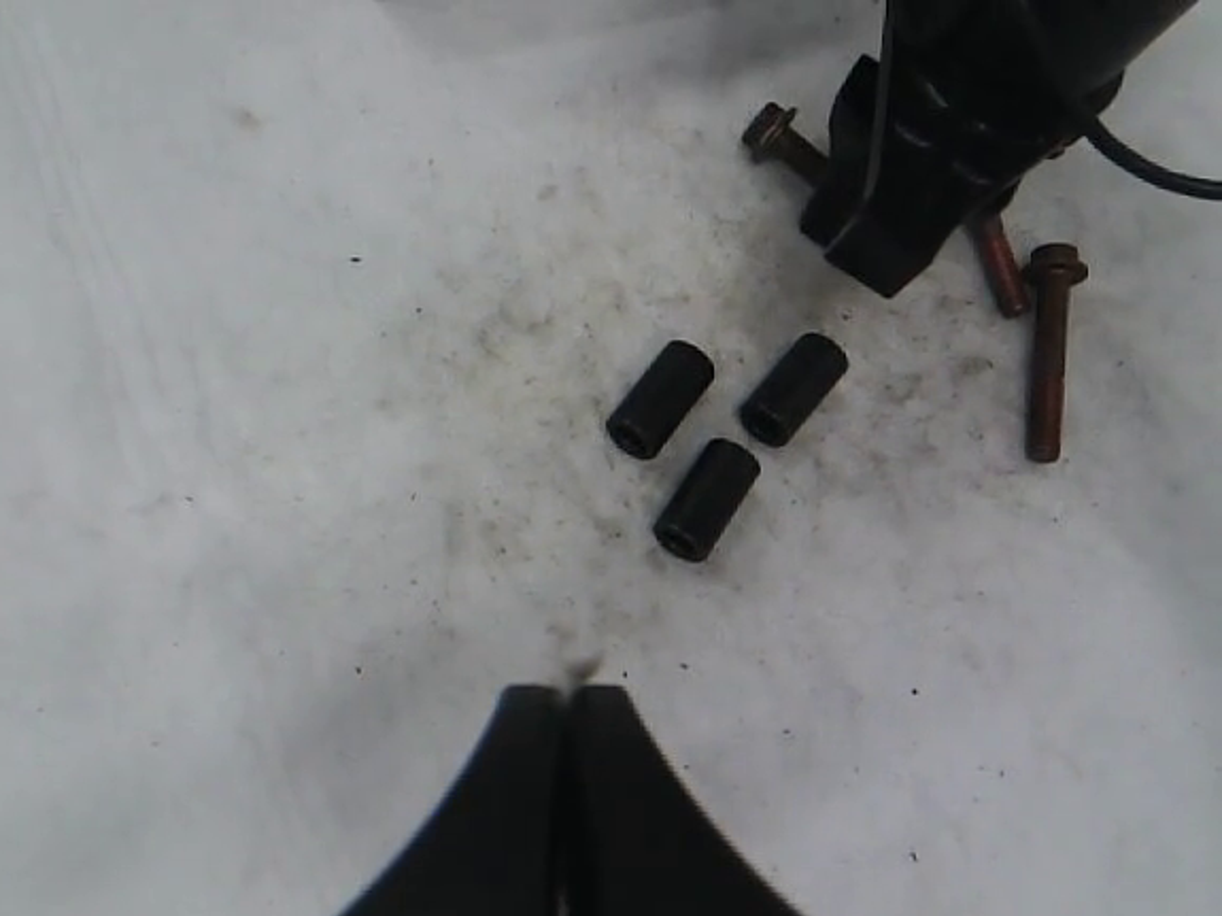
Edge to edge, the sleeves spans 2cm.
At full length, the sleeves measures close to 4cm.
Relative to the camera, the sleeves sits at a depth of 30cm.
